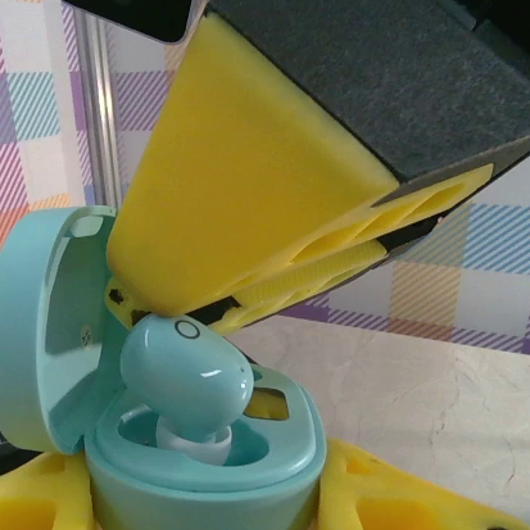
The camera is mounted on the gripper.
A card covers exactly one half of the image, left or right. Which half must it be if the lid is showing?
A. left
B. right
=> B. right
Tap the light blue earbud located at <185, 372> on its side farthest from the lid. Does it scoot right or left as the camera sees it?
A. right
B. left
=> B. left
